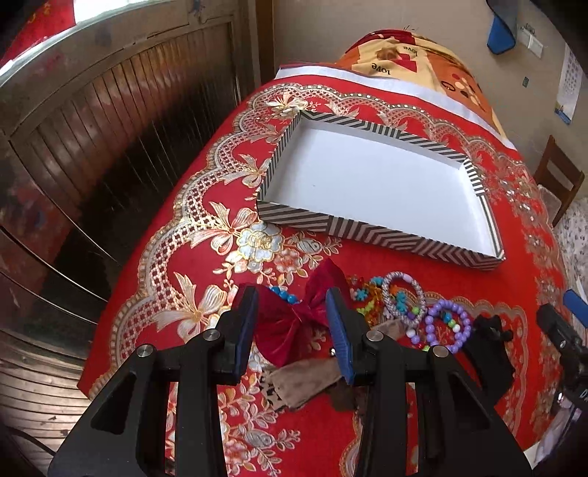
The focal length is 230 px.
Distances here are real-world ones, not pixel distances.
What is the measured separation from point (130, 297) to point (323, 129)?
0.392 metres

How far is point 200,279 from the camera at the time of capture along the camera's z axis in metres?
0.226

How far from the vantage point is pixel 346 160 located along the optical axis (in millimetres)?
325

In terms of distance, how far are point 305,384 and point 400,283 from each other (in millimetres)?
147

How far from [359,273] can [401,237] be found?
0.192ft

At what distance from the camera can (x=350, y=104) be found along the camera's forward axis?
39.9 centimetres

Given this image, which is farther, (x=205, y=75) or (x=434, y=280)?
(x=205, y=75)

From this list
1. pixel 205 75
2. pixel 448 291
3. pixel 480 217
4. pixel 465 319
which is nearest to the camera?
pixel 465 319

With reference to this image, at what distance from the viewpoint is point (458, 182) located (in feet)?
1.040

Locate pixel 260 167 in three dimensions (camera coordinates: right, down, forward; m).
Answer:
(-0.045, -0.107, 0.316)

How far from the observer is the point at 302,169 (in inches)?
12.22

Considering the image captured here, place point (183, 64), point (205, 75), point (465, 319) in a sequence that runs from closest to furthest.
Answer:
point (465, 319), point (183, 64), point (205, 75)

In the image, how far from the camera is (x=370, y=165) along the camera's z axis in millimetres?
320

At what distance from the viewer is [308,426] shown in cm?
15.2

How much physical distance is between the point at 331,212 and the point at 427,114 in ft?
1.233

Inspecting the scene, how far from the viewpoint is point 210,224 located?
263 millimetres

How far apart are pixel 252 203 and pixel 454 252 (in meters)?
0.253

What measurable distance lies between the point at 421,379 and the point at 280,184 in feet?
0.874

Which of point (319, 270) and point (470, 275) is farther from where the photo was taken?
point (470, 275)

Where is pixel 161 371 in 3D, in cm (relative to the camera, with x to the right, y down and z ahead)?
(-4.7, 4.7, 6.2)

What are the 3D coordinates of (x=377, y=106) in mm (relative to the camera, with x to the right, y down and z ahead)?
(183, -284, 395)

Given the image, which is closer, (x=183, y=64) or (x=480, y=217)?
(x=480, y=217)

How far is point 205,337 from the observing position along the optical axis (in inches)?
2.92
